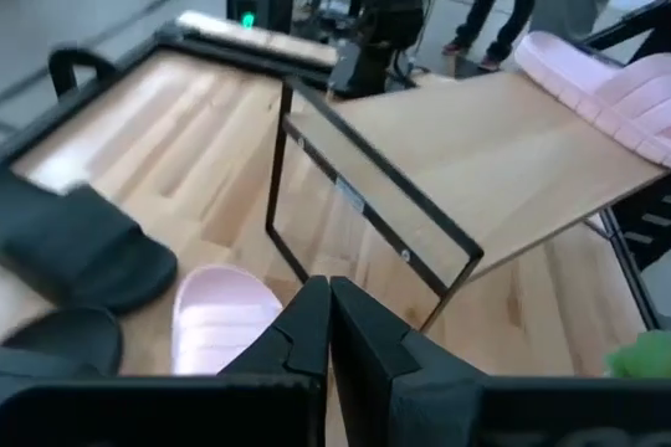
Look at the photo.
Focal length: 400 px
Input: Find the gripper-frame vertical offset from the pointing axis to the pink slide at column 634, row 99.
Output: up 0.040 m
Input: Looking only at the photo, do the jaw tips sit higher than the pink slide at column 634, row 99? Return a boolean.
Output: false
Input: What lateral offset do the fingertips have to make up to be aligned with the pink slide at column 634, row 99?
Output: right 0.307 m
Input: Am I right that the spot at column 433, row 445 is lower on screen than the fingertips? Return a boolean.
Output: true
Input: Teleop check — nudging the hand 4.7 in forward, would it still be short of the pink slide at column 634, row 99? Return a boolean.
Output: true
